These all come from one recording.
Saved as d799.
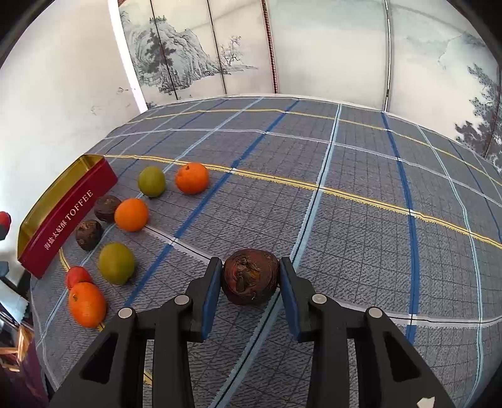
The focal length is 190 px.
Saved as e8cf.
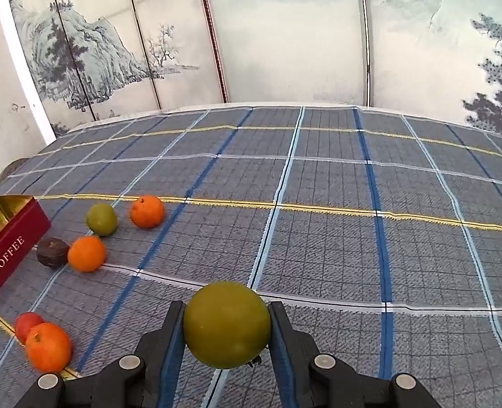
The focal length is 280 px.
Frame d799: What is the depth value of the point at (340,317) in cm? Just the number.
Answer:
6.3
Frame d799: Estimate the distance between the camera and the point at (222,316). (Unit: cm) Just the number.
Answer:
11.8
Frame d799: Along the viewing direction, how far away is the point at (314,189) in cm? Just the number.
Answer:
18.8
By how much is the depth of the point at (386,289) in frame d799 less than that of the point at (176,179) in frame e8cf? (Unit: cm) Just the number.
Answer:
24.9
